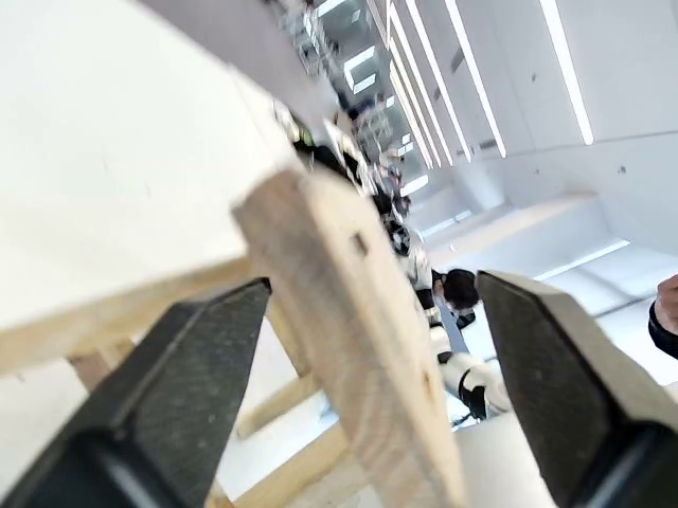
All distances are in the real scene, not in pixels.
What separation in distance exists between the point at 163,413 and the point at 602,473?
71 mm

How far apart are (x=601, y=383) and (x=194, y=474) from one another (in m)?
0.07

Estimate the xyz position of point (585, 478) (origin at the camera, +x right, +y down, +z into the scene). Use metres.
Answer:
(0.039, 0.035, 0.054)

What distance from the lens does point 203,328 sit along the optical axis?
0.07 metres

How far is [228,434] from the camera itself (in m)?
0.07

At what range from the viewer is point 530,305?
7.0 cm

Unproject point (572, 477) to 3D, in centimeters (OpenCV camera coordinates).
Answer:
(3.9, 3.7, 5.7)

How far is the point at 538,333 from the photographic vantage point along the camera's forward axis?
6.7 centimetres

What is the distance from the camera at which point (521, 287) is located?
0.07 metres

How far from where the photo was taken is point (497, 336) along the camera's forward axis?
0.09m

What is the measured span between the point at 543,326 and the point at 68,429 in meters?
0.08

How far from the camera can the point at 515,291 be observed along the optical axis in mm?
77

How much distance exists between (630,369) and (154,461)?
0.259 feet

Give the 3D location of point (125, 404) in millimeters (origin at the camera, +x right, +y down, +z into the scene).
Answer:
(-33, 20, 47)

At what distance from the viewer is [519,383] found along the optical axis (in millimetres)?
75

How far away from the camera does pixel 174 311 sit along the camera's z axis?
2.59 inches

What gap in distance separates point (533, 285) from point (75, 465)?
0.09 metres

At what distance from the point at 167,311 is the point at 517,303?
0.08m
